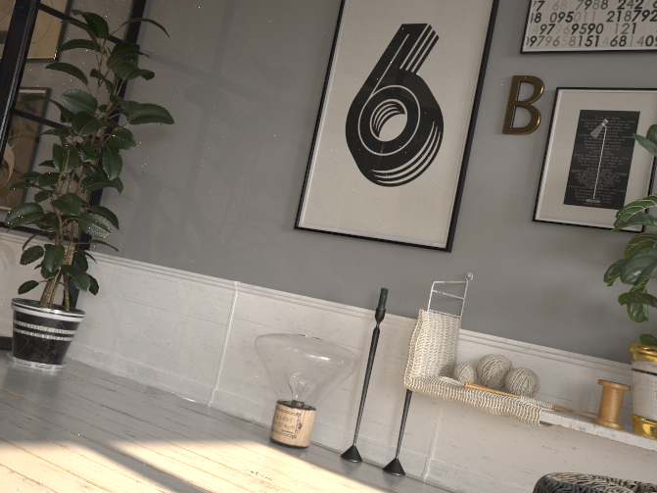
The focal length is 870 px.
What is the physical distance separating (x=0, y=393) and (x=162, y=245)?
140cm

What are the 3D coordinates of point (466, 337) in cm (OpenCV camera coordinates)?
(54, 35, 340)

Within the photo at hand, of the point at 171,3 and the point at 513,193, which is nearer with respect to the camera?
the point at 513,193

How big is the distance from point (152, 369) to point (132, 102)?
138cm

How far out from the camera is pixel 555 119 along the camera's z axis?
131 inches

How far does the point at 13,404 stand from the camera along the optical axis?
10.3 feet

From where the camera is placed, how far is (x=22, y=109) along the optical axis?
14.5 feet

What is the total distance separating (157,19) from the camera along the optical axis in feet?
16.0

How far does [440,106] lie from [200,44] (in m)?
1.60

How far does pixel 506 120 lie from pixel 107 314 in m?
2.43

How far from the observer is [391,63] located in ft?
12.5

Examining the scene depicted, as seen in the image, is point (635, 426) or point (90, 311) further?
point (90, 311)

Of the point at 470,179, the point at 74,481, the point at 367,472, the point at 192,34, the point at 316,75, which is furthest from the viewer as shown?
the point at 192,34

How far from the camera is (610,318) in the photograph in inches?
122

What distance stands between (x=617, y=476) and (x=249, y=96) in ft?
8.06

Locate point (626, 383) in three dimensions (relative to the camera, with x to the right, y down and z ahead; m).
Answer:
(1.02, 0.47, 3.03)

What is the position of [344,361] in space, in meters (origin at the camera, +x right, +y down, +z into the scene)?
(0.06, 0.44, 3.38)

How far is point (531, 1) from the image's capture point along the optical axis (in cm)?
346

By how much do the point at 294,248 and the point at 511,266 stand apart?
3.53ft

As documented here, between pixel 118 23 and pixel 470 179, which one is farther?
pixel 118 23

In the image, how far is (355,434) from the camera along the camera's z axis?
11.4 ft

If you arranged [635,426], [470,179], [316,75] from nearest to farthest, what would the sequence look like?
1. [635,426]
2. [470,179]
3. [316,75]

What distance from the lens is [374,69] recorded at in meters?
3.87
